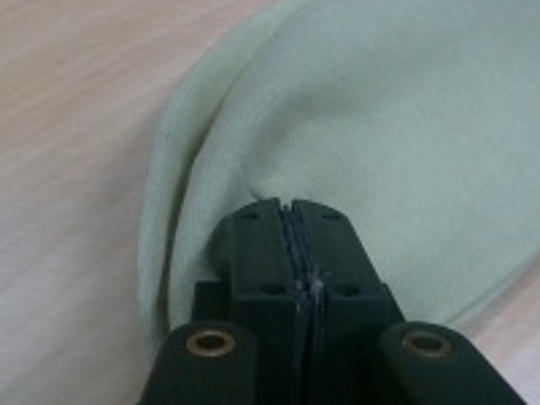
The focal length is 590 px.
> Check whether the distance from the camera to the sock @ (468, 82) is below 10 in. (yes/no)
Yes.
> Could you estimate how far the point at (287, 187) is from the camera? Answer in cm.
Close to 10.6 cm.
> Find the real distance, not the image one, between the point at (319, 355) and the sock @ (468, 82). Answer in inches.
2.9 in
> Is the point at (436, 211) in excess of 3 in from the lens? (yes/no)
Yes.
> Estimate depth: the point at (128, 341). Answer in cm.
Roughly 10.7 cm from the viewpoint.
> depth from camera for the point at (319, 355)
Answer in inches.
Around 3.0 in.
